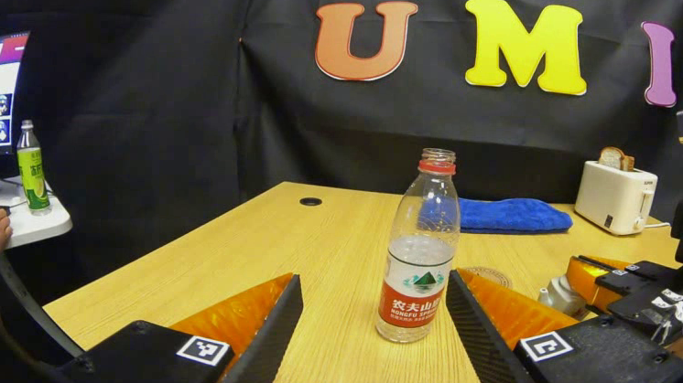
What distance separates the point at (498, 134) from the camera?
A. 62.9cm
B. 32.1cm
A
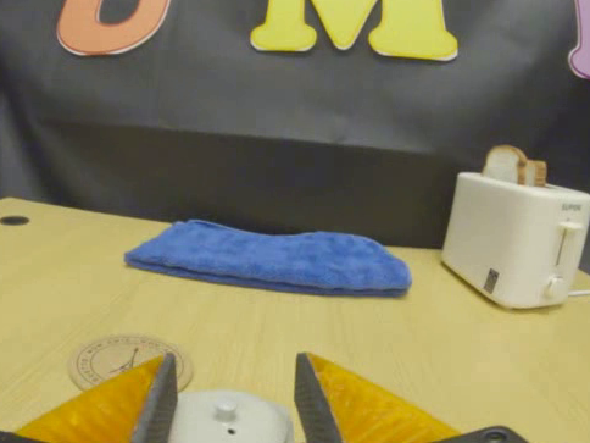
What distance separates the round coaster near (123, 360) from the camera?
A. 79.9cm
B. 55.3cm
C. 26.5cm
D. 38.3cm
C
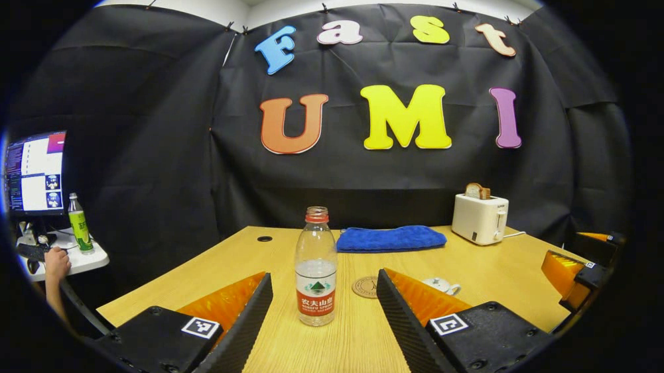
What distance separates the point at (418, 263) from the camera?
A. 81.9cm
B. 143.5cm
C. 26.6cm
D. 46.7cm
D
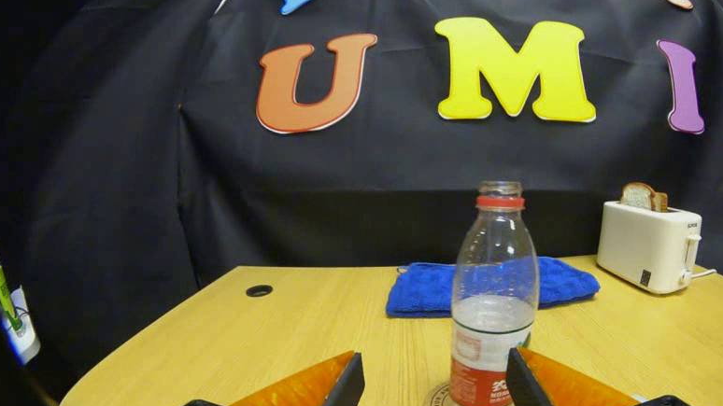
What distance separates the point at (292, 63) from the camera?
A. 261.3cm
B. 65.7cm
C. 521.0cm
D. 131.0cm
B
